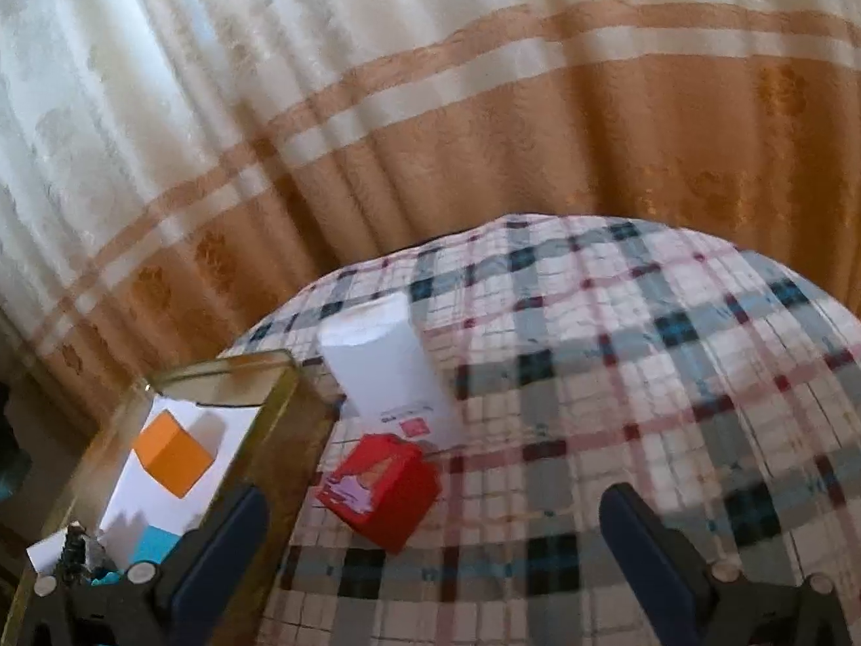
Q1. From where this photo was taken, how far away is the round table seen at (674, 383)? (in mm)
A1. 167 mm.

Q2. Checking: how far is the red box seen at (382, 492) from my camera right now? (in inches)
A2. 6.0 in.

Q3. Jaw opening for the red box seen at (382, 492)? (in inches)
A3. 1.7 in.

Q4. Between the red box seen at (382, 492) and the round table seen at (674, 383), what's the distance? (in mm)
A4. 142 mm.

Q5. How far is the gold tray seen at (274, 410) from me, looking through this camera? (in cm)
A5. 19.3 cm.

